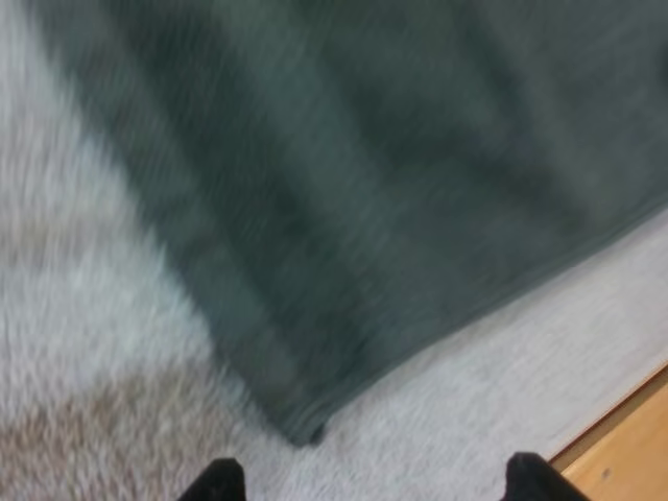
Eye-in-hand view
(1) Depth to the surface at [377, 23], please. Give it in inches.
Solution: 7.7
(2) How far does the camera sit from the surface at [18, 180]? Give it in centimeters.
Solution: 14.9
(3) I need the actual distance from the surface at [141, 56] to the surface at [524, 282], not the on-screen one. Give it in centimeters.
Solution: 15.0
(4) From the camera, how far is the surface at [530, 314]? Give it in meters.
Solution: 0.237
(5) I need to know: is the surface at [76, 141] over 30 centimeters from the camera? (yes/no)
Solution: No.
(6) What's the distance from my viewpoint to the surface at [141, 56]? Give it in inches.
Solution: 6.3
